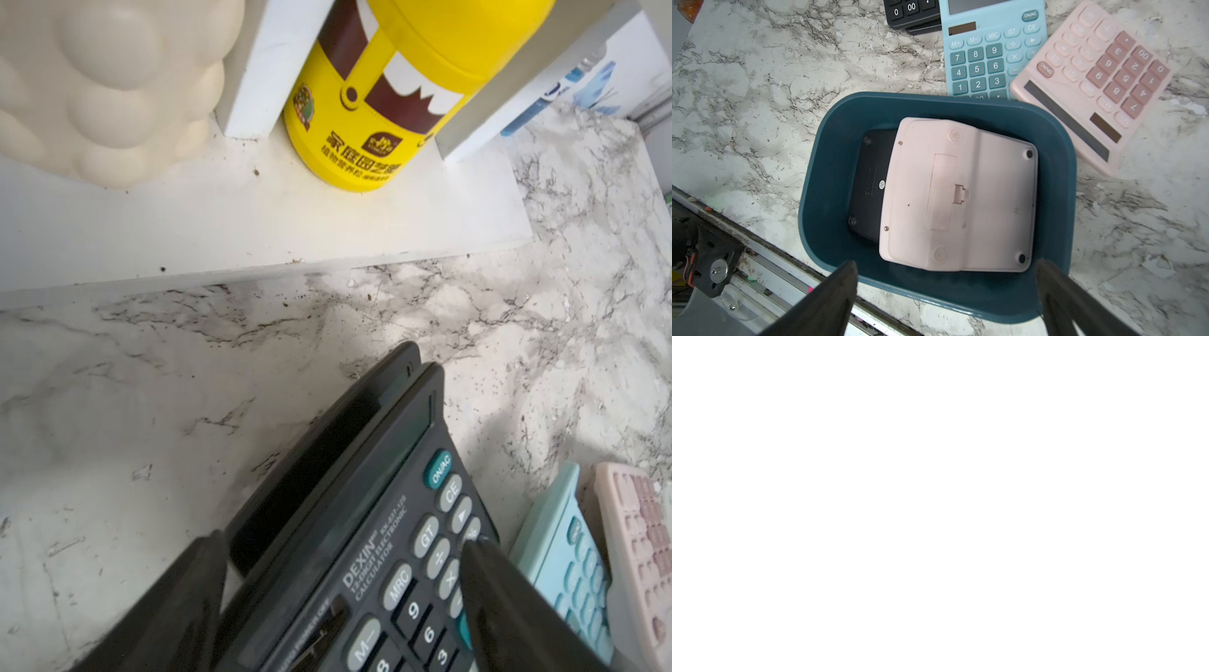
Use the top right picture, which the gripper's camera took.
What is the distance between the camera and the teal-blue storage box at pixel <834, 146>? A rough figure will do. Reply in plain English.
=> It's 21 centimeters away.
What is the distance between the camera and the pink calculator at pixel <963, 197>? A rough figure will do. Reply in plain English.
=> It's 15 centimeters away.
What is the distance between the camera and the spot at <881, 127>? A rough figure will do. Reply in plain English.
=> It's 24 centimeters away.
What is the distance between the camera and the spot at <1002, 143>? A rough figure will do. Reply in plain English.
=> It's 17 centimeters away.
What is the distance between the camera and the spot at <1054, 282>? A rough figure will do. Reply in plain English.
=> It's 8 centimeters away.
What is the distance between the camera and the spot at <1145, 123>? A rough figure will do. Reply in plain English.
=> It's 20 centimeters away.
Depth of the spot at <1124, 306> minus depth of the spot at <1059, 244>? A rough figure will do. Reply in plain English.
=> 3 centimeters, approximately.
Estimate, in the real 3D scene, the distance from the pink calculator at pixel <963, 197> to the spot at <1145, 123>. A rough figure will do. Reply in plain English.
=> It's about 21 centimeters.
